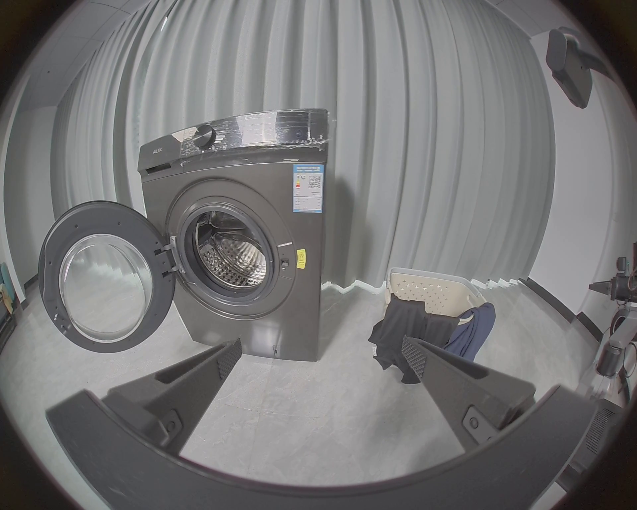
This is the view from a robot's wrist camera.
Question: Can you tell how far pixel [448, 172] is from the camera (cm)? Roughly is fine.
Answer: ~83 cm

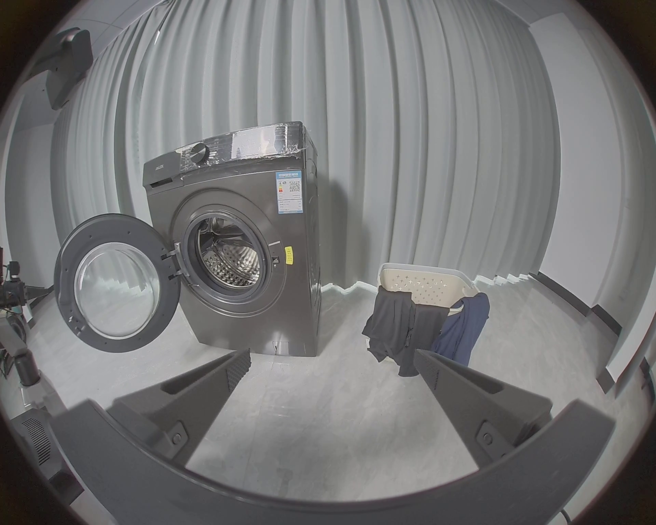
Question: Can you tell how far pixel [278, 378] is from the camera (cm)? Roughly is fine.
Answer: ~62 cm

